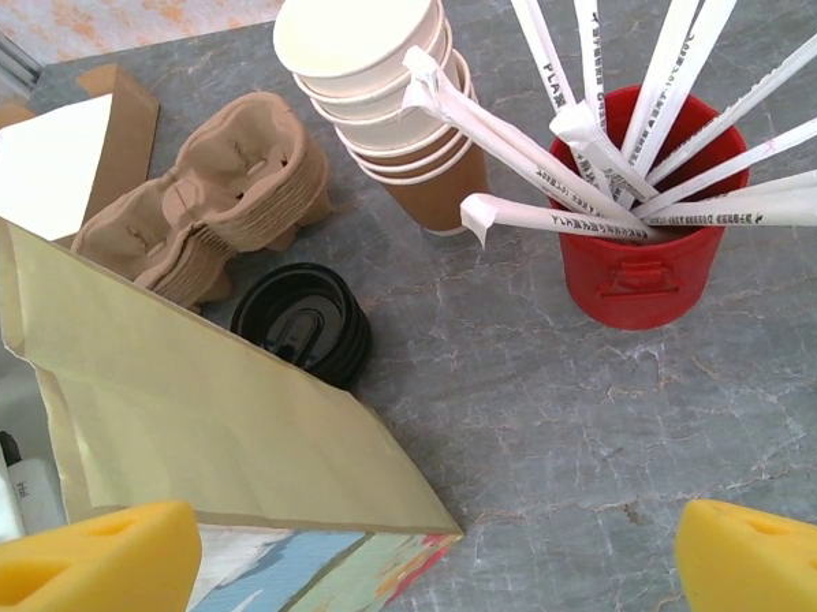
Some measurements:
Operator: Measure how far the paper bag located at (165,409) is from the gripper's fingertips. Report lengths in centimeters. Format: JSON
Robot: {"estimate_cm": 10}
Operator: Is the red cup located at (630,287) less than 10 centimeters from the gripper's fingertips? Format: JSON
Robot: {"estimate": false}
Operator: Where is the white strip located at (754,94) vertically relative to where my hand is pointing, in the wrist camera image? Report lengths in centimeters. Format: JSON Positive means up.
Robot: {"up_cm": 6}
Operator: In a straight line, how far is the black lid located at (299,313) from the fingertips? Report lengths in centimeters. Format: JSON
Robot: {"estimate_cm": 31}
Operator: How should I move, left or right, to get my gripper in line with the white strip located at (754,94)? Format: JSON
Robot: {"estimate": "right"}
